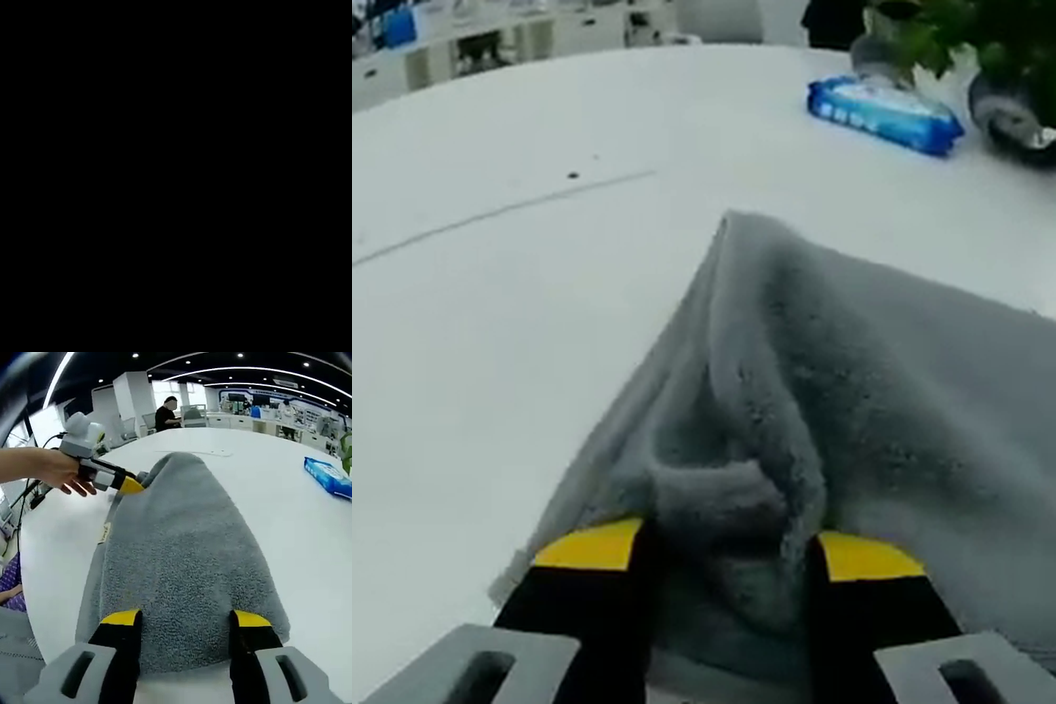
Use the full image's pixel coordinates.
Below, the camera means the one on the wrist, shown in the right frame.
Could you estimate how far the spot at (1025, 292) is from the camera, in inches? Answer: 8.8 in
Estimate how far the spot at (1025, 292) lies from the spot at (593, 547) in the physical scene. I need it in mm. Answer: 273 mm
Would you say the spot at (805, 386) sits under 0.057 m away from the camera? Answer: Nope
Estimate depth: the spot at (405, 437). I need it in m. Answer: 0.139 m
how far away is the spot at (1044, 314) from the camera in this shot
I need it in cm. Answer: 21.0 cm
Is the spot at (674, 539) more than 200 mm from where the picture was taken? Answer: Nope
